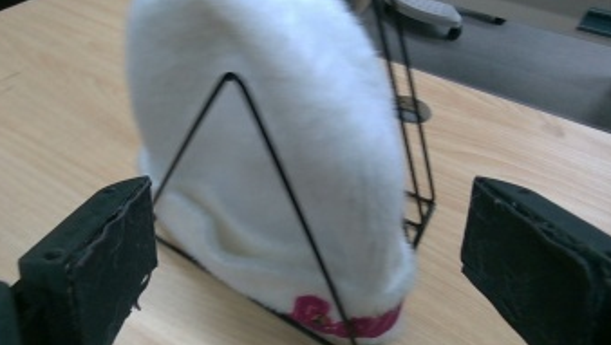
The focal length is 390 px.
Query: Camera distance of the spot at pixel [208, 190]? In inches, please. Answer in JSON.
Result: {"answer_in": 9.2}
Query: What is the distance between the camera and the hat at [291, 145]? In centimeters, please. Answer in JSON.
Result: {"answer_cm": 14.8}
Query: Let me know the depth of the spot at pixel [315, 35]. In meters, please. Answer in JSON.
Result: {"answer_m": 0.136}
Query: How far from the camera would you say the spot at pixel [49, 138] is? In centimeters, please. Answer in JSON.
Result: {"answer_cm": 35.6}
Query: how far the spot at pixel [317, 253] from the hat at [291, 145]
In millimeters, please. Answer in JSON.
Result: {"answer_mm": 69}
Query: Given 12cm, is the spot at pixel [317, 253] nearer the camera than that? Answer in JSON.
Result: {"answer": false}
